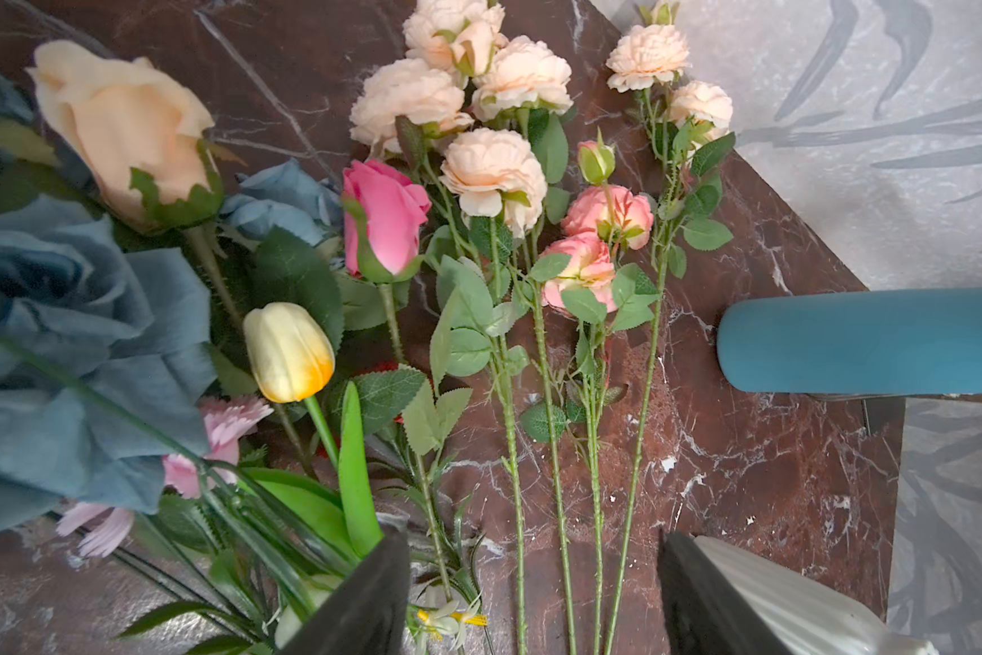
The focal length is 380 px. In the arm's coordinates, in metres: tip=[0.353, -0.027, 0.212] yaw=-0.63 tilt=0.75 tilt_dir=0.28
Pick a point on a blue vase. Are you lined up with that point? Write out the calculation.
Blue vase: at (874, 341)
Where the gripper would land, going straight down: (400, 445)
Gap right in the picture ≈ 0.348 m
Gap up in the picture ≈ 0.068 m
Picture right, in the arm's axes = (cos(yaw), sin(yaw)) = (cos(-0.63), sin(-0.63)) = (0.808, -0.589)
Picture up, in the arm's axes = (-sin(yaw), cos(yaw)) = (0.589, 0.808)
Move = gap right × picture right + gap up × picture up = 0.348 × (0.808, -0.589) + 0.068 × (0.589, 0.808) = (0.321, -0.150) m
Target = tip + move = (0.353, -0.027) + (0.321, -0.150) = (0.674, -0.177) m
Distance to move = √(0.321² + (-0.150)²) = 0.354 m
Lined up (within 0.02 m)? 0.354 ≥ 0.02, so no
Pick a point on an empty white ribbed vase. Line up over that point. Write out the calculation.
Empty white ribbed vase: at (817, 616)
Where the gripper would land, going straight down: (400, 445)
Gap right in the picture ≈ 0.293 m
Gap up in the picture ≈ -0.132 m
Picture right, in the arm's axes = (cos(yaw), sin(yaw)) = (cos(-0.63), sin(-0.63)) = (0.808, -0.589)
Picture up, in the arm's axes = (-sin(yaw), cos(yaw)) = (0.589, 0.808)
Move = gap right × picture right + gap up × picture up = 0.293 × (0.808, -0.589) + (-0.132) × (0.589, 0.808) = (0.159, -0.279) m
Target = tip + move = (0.353, -0.027) + (0.159, -0.279) = (0.512, -0.306) m
Distance to move = √(0.159² + (-0.279)²) = 0.321 m
Already lined up (within 0.02 m)? 0.321 ≥ 0.02, so no
